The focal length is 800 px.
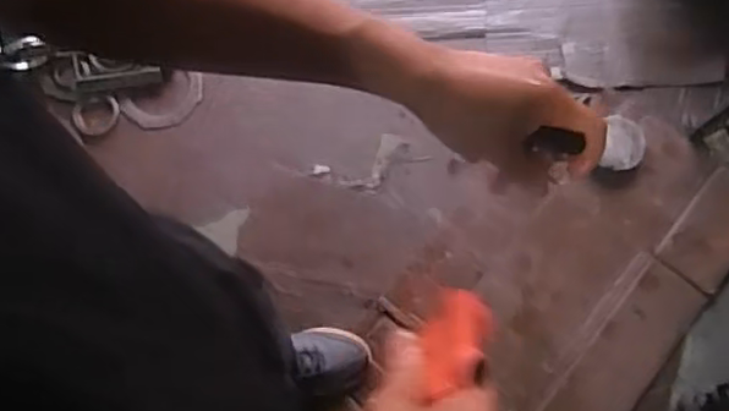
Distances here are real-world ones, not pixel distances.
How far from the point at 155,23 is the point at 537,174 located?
0.27m

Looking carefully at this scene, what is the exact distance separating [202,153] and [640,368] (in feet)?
2.80

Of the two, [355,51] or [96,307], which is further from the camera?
[355,51]

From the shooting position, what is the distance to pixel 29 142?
0.911 feet

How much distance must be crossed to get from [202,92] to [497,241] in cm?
60.3

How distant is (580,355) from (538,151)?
2.951 feet

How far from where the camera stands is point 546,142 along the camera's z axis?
533mm

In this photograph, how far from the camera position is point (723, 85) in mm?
1479

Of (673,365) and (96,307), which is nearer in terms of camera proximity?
(96,307)

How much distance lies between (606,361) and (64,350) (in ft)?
3.98

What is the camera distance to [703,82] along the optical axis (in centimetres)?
149.7

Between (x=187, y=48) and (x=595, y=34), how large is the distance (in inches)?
48.67

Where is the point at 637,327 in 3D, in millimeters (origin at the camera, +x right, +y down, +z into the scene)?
(462, 203, 1377)

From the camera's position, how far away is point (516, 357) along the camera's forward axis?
1.35 meters

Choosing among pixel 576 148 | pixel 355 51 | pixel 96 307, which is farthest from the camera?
pixel 576 148

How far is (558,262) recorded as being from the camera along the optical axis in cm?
140.7

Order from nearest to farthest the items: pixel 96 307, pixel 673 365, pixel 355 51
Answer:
1. pixel 96 307
2. pixel 355 51
3. pixel 673 365

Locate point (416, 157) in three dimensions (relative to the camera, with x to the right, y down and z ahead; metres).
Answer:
(0.094, -0.090, 1.450)

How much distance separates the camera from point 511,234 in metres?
1.42

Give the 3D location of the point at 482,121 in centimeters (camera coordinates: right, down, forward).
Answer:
(7.6, -5.5, 51.5)

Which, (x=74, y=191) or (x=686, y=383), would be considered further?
(x=686, y=383)

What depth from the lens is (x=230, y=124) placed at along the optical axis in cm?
147.5

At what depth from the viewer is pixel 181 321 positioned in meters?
0.35
